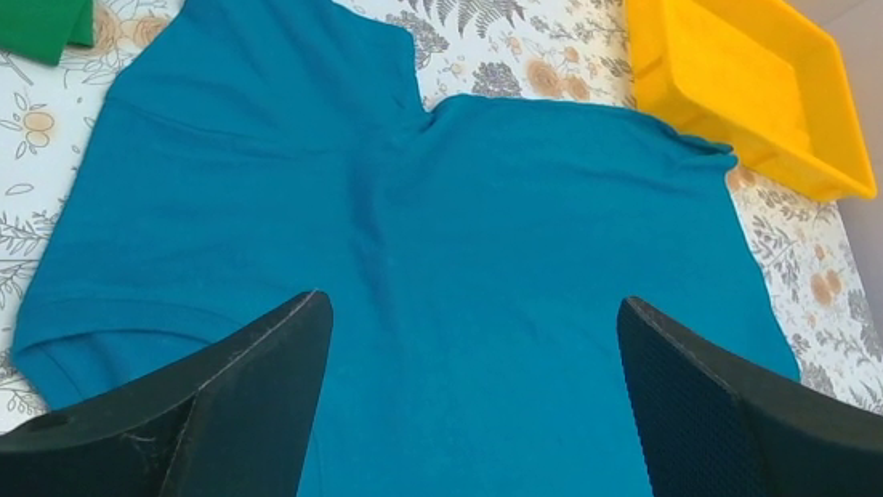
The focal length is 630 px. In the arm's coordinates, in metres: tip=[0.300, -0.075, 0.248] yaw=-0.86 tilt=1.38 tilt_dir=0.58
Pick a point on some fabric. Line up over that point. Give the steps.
Fabric: pixel (478, 233)
Spot straight below the gripper: (214, 425)
Offset right in the picture ≈ 0.157 m
Offset up in the picture ≈ 0.150 m
Picture right, in the arm's axes = (cos(yaw), sin(yaw)) = (cos(-0.86), sin(-0.86)) = (0.652, -0.758)
Picture up, in the arm's axes = (-sin(yaw), cos(yaw)) = (0.758, 0.652)
Move = offset right × picture right + offset up × picture up = 0.157 × (0.652, -0.758) + 0.150 × (0.758, 0.652) = (0.216, -0.021) m
Goal = tip + move = (0.300, -0.075) + (0.216, -0.021) = (0.516, -0.096) m
Distance to move = √(0.216² + (-0.021)²) = 0.217 m
Lined up to begin with (within 0.02 m)? 0.217 ≥ 0.02, so no
